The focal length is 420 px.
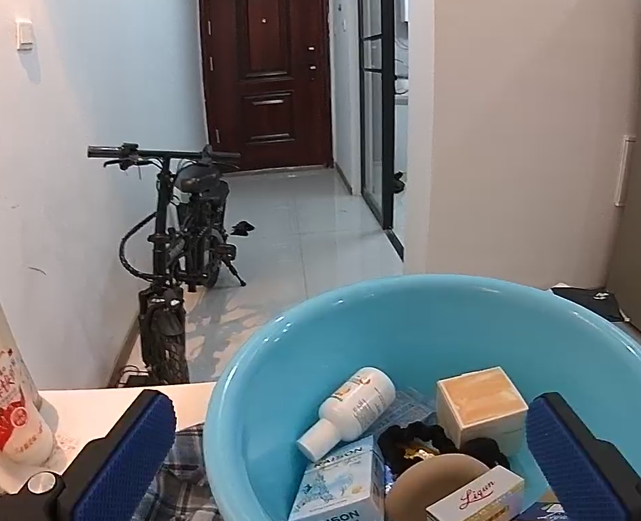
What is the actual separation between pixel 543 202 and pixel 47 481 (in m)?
1.728

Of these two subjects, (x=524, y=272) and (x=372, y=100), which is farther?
(x=372, y=100)

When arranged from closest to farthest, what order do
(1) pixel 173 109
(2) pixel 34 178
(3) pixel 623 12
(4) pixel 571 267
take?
(2) pixel 34 178
(3) pixel 623 12
(4) pixel 571 267
(1) pixel 173 109

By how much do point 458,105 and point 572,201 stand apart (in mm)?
664

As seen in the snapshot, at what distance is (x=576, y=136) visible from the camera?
1.370 metres

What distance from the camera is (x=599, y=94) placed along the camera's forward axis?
4.241 ft

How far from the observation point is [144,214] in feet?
6.516

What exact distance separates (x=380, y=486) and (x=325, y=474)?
43 mm

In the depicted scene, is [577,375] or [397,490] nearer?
[397,490]

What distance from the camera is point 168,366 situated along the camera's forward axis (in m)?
1.246

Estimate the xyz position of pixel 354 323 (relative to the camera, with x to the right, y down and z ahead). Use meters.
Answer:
(0.028, 0.052, 0.343)

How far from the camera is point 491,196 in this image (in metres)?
1.459

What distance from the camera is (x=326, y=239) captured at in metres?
2.551

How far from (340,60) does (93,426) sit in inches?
136.35

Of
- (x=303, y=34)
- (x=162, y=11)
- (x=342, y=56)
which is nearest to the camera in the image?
(x=162, y=11)

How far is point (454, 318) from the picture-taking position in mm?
350

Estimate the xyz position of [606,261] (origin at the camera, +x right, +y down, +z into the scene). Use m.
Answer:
(1.347, -0.006, 1.638)

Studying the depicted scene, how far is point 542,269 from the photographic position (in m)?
1.623

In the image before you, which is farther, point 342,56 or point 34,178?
point 342,56

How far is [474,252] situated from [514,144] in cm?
45.2

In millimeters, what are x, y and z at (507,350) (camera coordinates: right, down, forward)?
(161, 77, 329)

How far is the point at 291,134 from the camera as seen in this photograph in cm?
382.6

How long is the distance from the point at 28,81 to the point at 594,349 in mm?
1377
